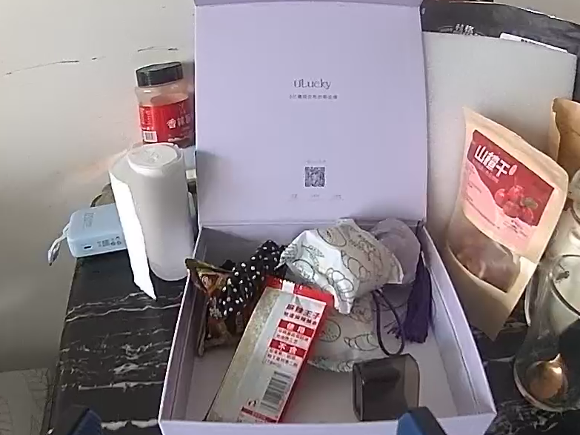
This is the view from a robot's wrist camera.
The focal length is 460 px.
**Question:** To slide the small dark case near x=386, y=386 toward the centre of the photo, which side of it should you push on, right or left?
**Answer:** right

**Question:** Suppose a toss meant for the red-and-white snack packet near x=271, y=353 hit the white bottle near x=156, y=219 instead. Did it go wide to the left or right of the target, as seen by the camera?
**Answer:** left

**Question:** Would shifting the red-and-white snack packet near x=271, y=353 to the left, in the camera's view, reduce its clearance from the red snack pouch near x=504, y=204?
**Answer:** no

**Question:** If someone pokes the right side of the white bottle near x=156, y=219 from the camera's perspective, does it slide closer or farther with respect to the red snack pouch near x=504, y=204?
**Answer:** farther

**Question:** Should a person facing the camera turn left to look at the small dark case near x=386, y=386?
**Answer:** yes

